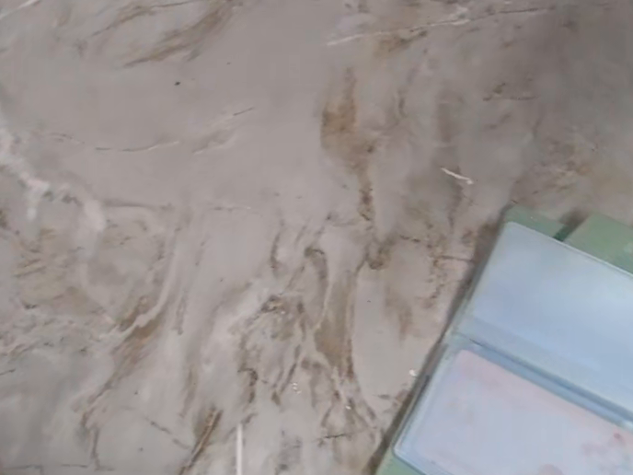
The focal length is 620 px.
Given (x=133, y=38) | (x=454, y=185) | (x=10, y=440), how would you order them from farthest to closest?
(x=133, y=38) > (x=454, y=185) > (x=10, y=440)

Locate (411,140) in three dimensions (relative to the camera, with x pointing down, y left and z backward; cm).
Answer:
(-4.9, -5.1, -37.7)

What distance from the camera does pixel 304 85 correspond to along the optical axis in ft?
1.304

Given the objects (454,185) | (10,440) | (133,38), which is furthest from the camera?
(133,38)

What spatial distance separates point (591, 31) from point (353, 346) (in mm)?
229

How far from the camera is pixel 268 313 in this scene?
0.333 m

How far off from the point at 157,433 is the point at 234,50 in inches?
9.17

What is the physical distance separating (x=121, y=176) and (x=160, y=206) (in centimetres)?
3.4

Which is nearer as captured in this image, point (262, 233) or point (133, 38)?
point (262, 233)

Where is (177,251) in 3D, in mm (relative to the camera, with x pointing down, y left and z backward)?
(9, 82, -350)

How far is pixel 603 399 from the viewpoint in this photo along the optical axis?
301mm

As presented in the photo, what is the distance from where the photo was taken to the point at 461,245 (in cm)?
34.8

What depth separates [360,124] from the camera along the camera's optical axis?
38.3cm

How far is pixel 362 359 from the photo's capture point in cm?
32.0

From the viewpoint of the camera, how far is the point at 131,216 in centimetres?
36.1

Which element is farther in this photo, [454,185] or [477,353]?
[454,185]

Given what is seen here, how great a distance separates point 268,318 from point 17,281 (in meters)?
0.150

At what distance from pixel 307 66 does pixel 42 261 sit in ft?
0.646

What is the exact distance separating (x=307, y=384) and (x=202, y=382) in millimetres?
55

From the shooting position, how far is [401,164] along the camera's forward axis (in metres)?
0.370

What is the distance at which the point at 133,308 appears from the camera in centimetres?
33.5

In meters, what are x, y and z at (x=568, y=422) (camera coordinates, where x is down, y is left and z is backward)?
(0.081, -0.113, -0.296)

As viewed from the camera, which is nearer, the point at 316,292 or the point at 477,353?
the point at 477,353
